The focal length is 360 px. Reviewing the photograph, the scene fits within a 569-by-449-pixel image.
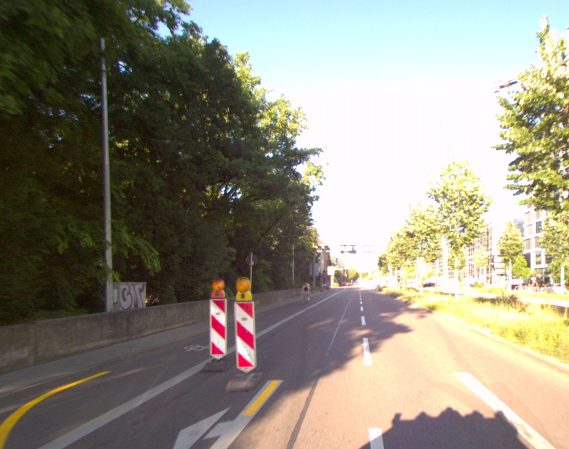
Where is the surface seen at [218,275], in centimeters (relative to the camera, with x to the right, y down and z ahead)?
(-291, 247, 1835)

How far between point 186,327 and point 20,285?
16.0ft

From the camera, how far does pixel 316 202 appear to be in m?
27.7

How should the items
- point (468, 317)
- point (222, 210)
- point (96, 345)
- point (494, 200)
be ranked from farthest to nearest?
point (222, 210), point (494, 200), point (468, 317), point (96, 345)

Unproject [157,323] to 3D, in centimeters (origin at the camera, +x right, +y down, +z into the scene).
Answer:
(-352, 292, 1144)

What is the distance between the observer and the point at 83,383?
7.15 metres

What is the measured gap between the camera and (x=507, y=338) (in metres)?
7.10

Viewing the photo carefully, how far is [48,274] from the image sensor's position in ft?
35.7

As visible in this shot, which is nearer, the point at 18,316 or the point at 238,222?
the point at 18,316

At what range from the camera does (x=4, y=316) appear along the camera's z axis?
9.14 meters

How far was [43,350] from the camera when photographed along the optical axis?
775 centimetres

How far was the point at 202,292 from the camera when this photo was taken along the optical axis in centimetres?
1620

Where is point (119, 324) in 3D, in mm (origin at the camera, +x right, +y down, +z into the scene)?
(-3867, 2514, 9895)

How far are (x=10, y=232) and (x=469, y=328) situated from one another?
11.0 meters

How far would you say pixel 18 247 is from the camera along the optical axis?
932 centimetres

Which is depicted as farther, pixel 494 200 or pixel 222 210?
pixel 222 210

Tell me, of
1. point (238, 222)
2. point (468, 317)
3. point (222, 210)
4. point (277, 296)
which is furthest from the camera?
point (277, 296)

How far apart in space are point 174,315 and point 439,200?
39.5ft

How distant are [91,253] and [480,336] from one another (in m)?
10.7

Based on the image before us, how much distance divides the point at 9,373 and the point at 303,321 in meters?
9.72

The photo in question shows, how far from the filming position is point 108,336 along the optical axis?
9.45 metres

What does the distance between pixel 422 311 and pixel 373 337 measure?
26.1ft
